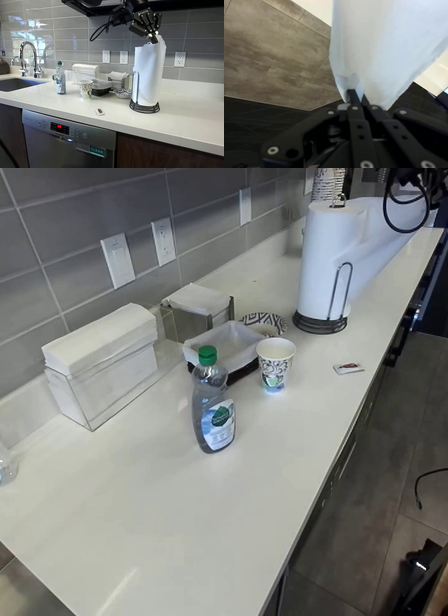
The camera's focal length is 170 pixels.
The distance from the camera to point (256, 133) is 2.17 m.
Comparing how far point (347, 148) and point (224, 82) are from the camera, the nearer is point (347, 148).
As the crow flies, point (303, 111) to point (224, 82) is 1.05 m.
Between point (303, 111) and point (246, 26), the nearer to the camera turns out to be point (246, 26).
The camera's distance to point (289, 109) comes out to 2.11 m.
Measured from the camera, point (250, 125) is 2.01 m away.
